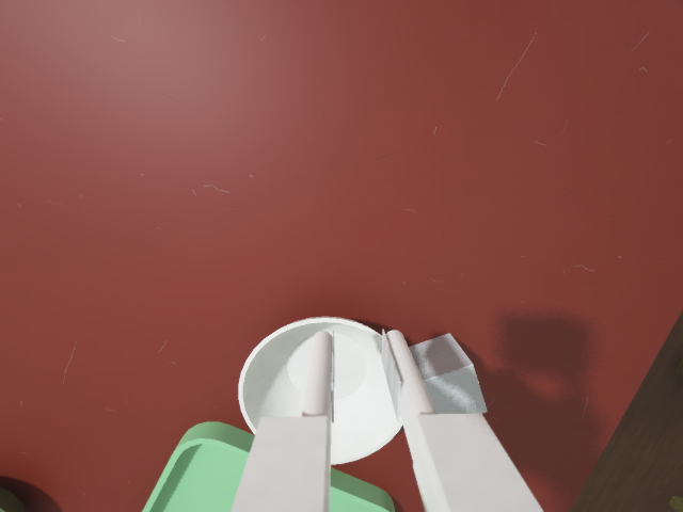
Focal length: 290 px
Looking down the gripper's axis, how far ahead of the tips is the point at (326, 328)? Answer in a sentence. Counting only the direction the gripper points, the point at (326, 328) is ahead of the jaw tips by 6.5 cm.
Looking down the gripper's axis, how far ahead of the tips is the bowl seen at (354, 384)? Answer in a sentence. Counting only the direction the gripper points, the bowl seen at (354, 384) is ahead of the jaw tips by 7.0 cm.
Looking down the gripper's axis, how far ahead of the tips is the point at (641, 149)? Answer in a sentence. Counting only the direction the gripper points, the point at (641, 149) is ahead of the jaw tips by 7.2 cm.
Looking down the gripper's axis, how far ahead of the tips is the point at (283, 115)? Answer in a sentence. Counting only the direction the gripper points, the point at (283, 115) is ahead of the jaw tips by 7.2 cm.
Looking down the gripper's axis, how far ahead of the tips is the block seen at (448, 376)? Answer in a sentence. Counting only the direction the gripper points, the block seen at (448, 376) is ahead of the jaw tips by 3.3 cm.
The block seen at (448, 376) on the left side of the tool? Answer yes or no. No
